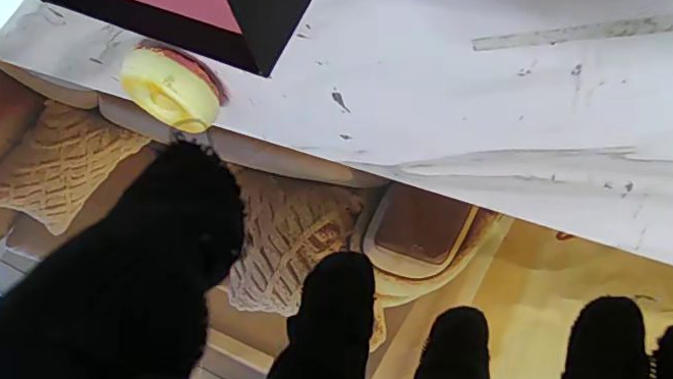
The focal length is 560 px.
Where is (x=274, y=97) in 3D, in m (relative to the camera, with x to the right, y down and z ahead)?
(-0.049, -0.074, 0.466)

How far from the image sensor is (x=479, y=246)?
1.787 ft

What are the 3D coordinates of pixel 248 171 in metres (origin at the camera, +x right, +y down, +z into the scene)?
(-0.107, -0.021, 0.704)

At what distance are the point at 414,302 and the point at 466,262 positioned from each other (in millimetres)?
65

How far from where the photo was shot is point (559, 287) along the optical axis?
496 mm

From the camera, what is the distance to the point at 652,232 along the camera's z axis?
1.232ft

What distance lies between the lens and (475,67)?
306 millimetres

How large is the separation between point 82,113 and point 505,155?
0.721 m

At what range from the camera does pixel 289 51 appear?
38.4 centimetres

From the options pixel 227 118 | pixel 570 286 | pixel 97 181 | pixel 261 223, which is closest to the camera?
pixel 570 286

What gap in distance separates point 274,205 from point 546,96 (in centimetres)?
41.5

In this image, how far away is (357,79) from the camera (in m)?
0.375

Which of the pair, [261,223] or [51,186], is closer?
[261,223]

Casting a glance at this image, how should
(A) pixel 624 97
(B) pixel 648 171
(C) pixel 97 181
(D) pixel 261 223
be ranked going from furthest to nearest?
(C) pixel 97 181
(D) pixel 261 223
(B) pixel 648 171
(A) pixel 624 97

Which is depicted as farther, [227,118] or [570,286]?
[227,118]

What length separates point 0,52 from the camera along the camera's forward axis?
70.6 centimetres

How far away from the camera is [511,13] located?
0.258 metres

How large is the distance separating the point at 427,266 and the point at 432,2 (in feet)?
1.055

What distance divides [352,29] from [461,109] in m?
0.084

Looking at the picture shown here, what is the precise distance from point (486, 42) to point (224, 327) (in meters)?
0.432

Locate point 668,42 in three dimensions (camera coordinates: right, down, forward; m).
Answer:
(0.140, -0.062, 0.230)

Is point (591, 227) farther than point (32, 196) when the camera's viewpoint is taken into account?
No

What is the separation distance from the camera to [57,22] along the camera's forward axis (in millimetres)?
537
